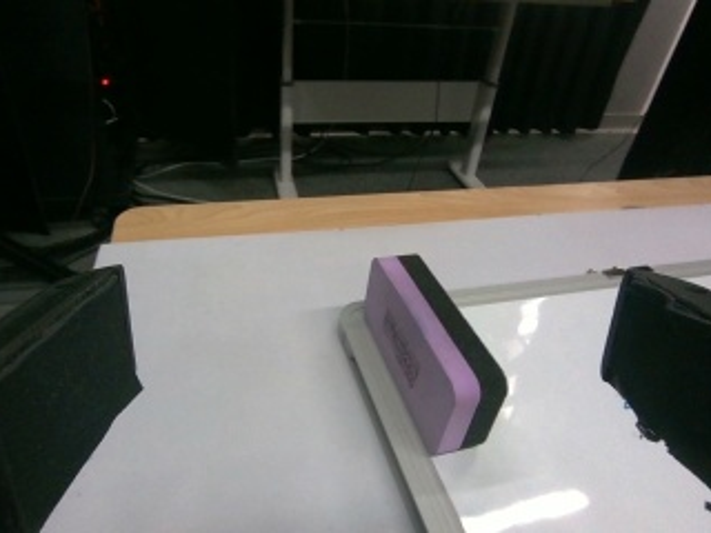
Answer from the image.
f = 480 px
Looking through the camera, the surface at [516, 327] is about 326 mm away.
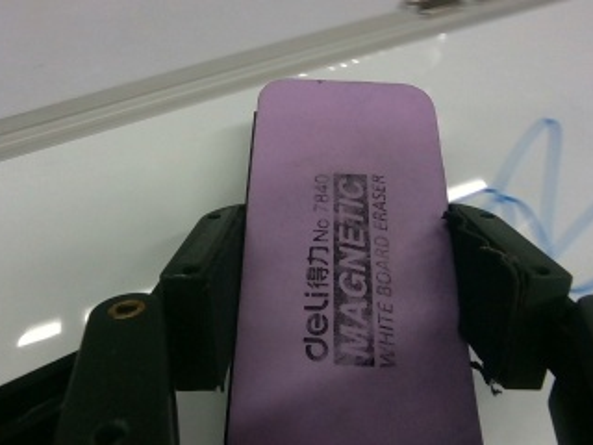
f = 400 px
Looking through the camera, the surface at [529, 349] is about 66 mm away.
